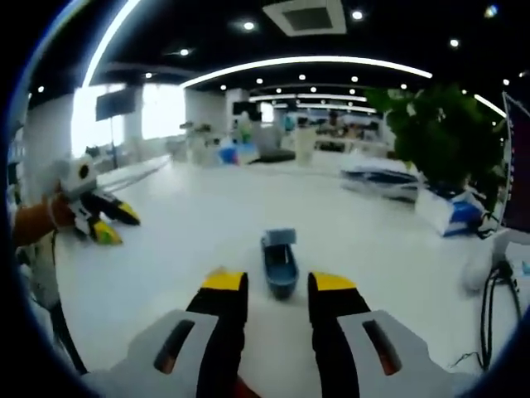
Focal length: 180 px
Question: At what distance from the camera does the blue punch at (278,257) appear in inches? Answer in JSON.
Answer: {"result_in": 6}

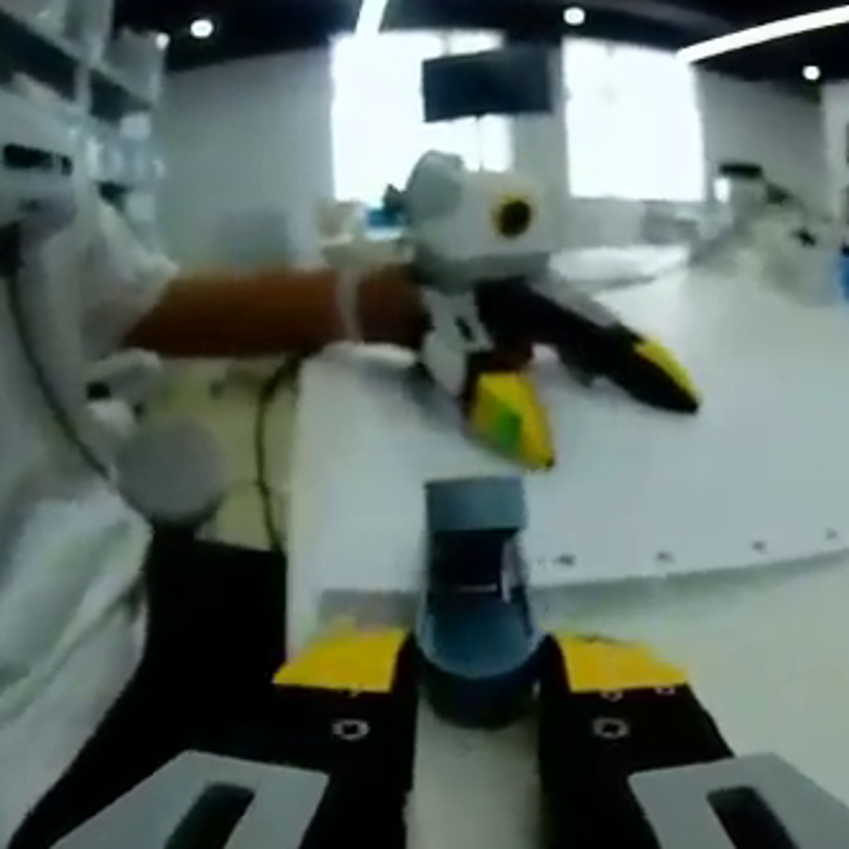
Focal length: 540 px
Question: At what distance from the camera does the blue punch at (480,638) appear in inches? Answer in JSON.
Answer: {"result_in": 4}

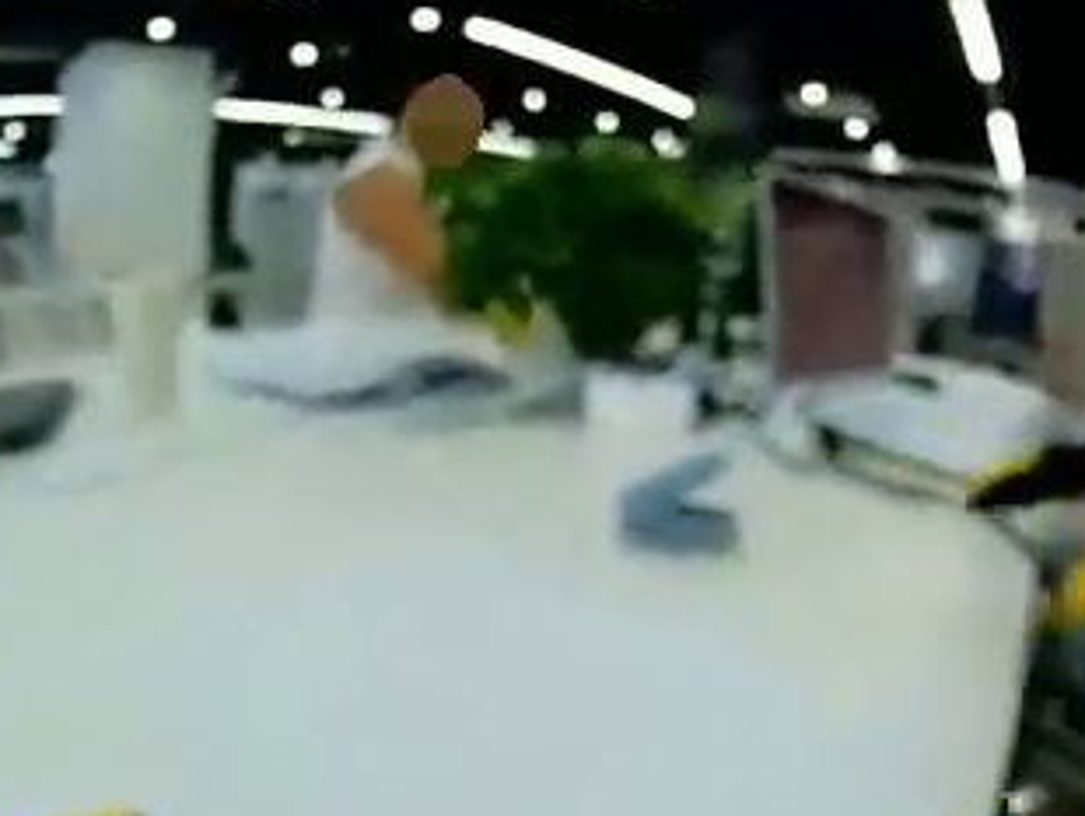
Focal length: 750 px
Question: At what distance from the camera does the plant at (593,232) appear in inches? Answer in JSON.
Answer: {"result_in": 26}

